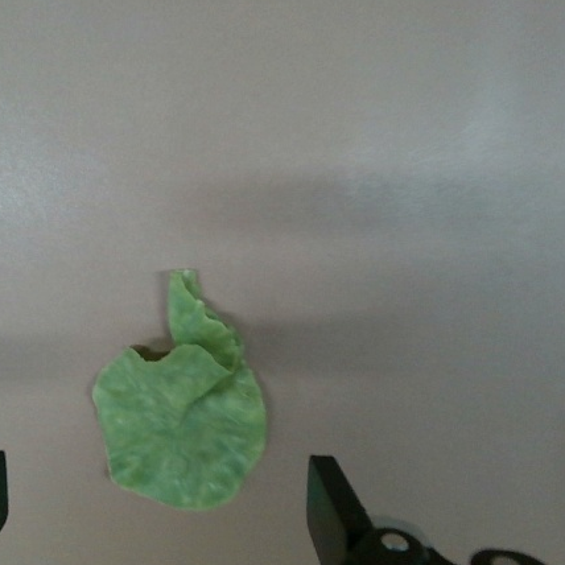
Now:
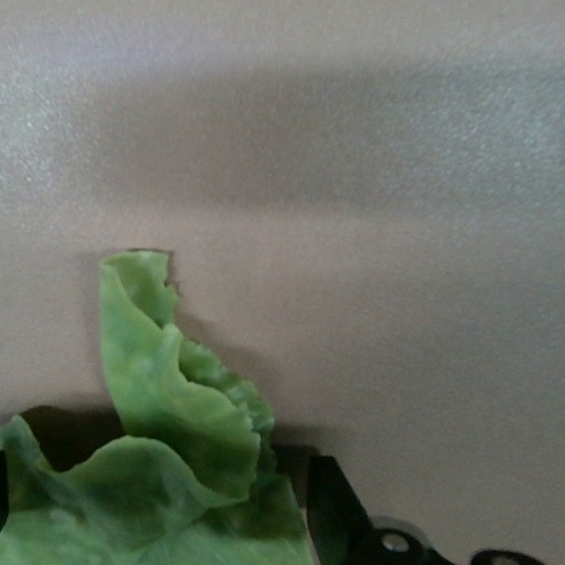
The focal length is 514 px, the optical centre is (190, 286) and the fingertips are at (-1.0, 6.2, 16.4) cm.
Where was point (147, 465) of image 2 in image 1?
[191, 357]
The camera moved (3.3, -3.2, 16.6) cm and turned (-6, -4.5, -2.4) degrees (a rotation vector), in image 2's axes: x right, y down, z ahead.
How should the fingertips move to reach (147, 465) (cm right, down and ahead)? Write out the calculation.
Match in image 1: (191, 357)
Lens distortion: small
Corrected for the turn = (191, 357) rotated by (6, 4.5, 2.4) degrees = (229, 304)
Shift in y = 304 - 465 = -161 px
Pixels from centre = 304 - 286 = 18 px
Depth = (focal length * move down - pixels from centre * move ahead) / shift = (514 * (-3.2) - 18 * 16.6) / (-161) = (-1644.8 - 298.8) / (-161) = -1943.6 / (-161) = 12.1 cm
Right of the camera = (x - centre x) * depth / focal length = (147 - 190) * 12.1 / 514 = -1.0 cm
Down from the camera = (y - centre y) * depth / focal length = (465 - 286) * 12.1 / 514 = 4.2 cm
From the fingertips = (right, down, depth) - fingertips = (-1.0, 4.2, 12.1) - (-1.0, 6.2, 16.4) = (0.0, -2.0, -4.3) cm
Would closing now pinch that exact spot? no
